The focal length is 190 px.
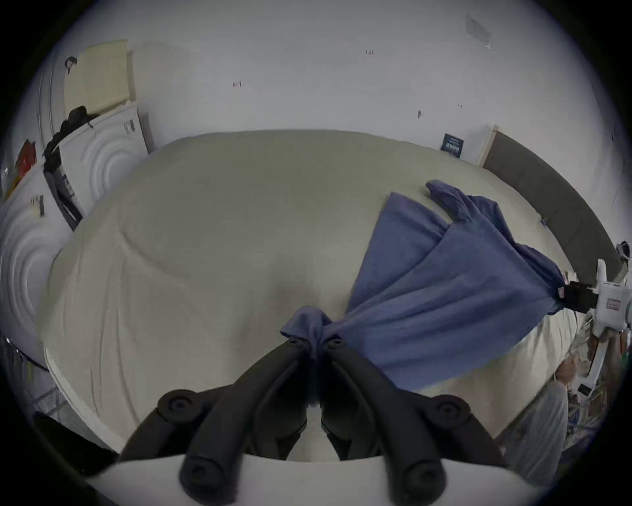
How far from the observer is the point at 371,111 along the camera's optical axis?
767 mm

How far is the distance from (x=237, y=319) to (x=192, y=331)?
0.187ft

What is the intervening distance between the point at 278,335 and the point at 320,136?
31.03 inches

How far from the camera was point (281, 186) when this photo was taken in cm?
36.0

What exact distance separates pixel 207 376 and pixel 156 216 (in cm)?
33.1

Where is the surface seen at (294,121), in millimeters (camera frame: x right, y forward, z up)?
(-116, 806, 685)

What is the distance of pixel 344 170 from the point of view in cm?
43.8

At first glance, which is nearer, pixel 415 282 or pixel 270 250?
pixel 415 282

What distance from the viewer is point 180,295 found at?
0.633ft

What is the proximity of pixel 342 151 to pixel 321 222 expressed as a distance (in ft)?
1.32

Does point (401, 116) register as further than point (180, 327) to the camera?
Yes

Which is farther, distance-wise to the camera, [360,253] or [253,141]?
[253,141]

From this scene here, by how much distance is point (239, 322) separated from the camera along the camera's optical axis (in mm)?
183

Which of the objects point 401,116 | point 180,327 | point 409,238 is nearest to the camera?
point 180,327

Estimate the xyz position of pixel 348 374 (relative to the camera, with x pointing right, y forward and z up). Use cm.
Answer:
(1.3, 6.3, -4.8)

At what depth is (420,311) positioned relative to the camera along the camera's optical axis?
167mm

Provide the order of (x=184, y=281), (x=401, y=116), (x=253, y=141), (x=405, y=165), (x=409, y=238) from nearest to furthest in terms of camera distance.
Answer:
1. (x=184, y=281)
2. (x=409, y=238)
3. (x=405, y=165)
4. (x=253, y=141)
5. (x=401, y=116)

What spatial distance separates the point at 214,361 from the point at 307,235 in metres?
0.20

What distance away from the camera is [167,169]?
0.45 meters

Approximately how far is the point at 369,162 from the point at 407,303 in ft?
1.52

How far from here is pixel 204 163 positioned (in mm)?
461

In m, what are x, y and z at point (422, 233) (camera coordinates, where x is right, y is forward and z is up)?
(0.157, 0.248, 0.030)

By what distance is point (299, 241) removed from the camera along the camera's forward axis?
26.1 cm
